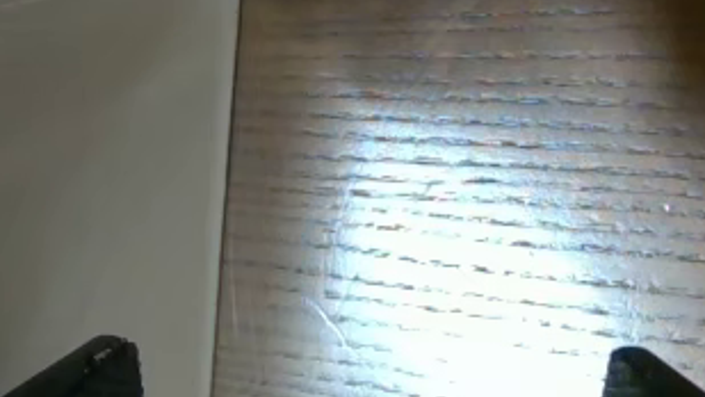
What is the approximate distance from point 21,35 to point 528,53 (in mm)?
77

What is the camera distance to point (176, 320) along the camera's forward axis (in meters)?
0.147

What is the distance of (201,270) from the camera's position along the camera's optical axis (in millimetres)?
152

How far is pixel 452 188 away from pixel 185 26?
5.5 centimetres

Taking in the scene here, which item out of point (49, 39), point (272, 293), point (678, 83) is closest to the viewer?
point (49, 39)

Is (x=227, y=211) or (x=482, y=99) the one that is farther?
(x=227, y=211)

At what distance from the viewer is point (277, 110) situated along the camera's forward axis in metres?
0.142

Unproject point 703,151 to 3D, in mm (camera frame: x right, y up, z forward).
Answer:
(57, 8, 119)

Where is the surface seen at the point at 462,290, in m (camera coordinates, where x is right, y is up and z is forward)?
(0.021, -0.017, 0.144)

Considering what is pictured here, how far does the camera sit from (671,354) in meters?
0.136

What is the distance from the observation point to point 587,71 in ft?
0.394

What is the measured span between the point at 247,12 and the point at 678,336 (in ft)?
0.321

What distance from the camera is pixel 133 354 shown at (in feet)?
0.317

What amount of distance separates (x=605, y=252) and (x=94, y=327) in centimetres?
8.7

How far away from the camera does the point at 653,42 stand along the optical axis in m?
0.115

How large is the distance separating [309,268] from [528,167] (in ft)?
0.165

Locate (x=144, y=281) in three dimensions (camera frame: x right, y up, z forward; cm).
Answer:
(-3.6, -1.4, 13.1)

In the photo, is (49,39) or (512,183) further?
(512,183)

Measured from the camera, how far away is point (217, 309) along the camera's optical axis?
0.166m

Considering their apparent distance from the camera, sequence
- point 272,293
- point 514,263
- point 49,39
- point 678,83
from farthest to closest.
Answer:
1. point 272,293
2. point 514,263
3. point 678,83
4. point 49,39

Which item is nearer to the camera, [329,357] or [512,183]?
[512,183]

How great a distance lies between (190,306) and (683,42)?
0.104m

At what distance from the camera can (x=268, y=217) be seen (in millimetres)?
152
